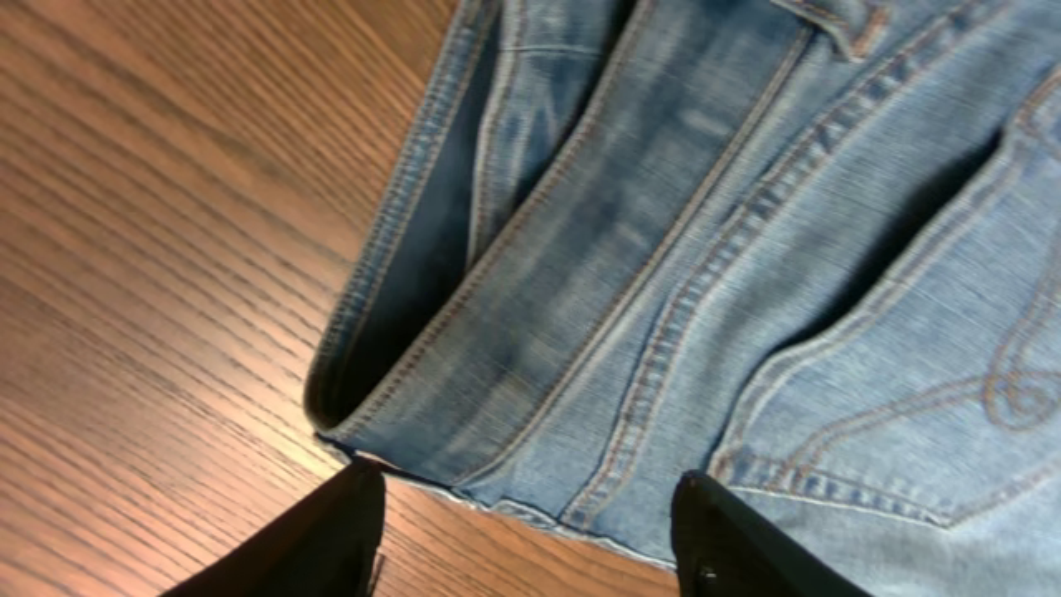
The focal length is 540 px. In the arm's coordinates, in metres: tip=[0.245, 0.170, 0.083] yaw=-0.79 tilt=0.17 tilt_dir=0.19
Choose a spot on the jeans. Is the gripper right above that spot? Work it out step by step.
Jeans: pixel (708, 271)
Where the gripper would land: (502, 314)
Gap right in the picture ≈ 0.061 m
Gap up in the picture ≈ 0.021 m
Picture right, in the arm's axes = (cos(yaw), sin(yaw)) = (cos(-0.79), sin(-0.79)) = (0.704, -0.710)
Picture up, in the arm's axes = (-sin(yaw), cos(yaw)) = (0.710, 0.704)
Move = gap right * picture right + gap up * picture up = 0.061 * (0.704, -0.710) + 0.021 * (0.710, 0.704) = (0.058, -0.029) m
Goal = tip + move = (0.245, 0.170) + (0.058, -0.029) = (0.303, 0.141) m
Length of the move = sqrt(0.058^2 + (-0.029)^2) = 0.065 m
Lined up (within 0.02 m)? 0.065 >= 0.02, so no
